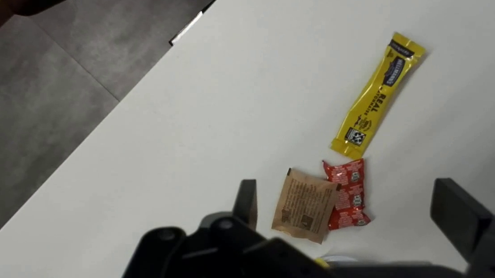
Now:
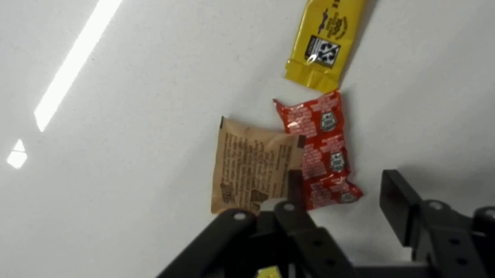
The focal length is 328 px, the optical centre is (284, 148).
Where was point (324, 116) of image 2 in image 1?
[353, 173]
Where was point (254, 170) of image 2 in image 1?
[307, 202]
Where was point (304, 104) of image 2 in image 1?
[342, 166]
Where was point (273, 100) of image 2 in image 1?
[322, 160]
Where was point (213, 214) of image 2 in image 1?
[272, 229]
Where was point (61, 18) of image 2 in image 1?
[195, 100]
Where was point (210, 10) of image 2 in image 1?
[291, 106]
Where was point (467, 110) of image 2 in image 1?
[432, 175]
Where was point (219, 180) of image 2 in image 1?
[282, 207]
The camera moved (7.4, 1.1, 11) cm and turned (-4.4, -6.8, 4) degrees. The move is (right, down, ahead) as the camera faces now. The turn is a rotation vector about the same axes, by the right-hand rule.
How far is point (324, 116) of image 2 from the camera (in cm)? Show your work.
Match in image 1: (353, 173)
Lens distortion: small
Corrected for the turn = (353, 173) rotated by (4.4, 6.8, -4) degrees = (395, 142)
Shift in x = 395 - 324 = 71 px
Pixels from centre = 395 - 284 = 111 px
Depth = (focal length × move right - pixels from centre × move ahead) / shift = (328 × 7.4 - 111 × 11) / 71 = (2427.2 - 1221) / 71 = 1206.2 / 71 = 17.0 cm
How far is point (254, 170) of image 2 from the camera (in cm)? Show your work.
Match in image 1: (307, 202)
Lens distortion: small
Corrected for the turn = (307, 202) rotated by (4.4, 6.8, -4) degrees = (349, 174)
Shift in x = 349 - 254 = 95 px
Pixels from centre = 349 - 284 = 65 px
Depth = (focal length × move right - pixels from centre × move ahead) / shift = (328 × 7.4 - 65 × 11) / 95 = (2427.2 - 715) / 95 = 1712.2 / 95 = 18.0 cm
